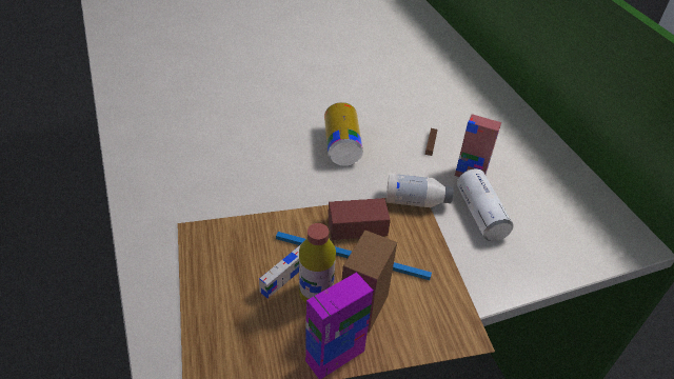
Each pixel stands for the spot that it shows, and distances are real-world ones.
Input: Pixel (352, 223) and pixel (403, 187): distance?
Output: 4.7 in.
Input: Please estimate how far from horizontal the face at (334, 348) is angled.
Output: 90°.
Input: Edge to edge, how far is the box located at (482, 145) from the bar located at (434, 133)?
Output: 2.2 in.
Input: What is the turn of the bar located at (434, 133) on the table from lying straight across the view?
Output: 76°.
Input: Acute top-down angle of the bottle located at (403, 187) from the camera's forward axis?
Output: 86°.
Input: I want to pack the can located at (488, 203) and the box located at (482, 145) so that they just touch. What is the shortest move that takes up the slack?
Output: 0.4 in.
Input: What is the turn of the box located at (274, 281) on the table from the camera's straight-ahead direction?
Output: 38°.
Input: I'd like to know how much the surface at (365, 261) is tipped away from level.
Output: 0°.
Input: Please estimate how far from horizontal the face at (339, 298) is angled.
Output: 0°.
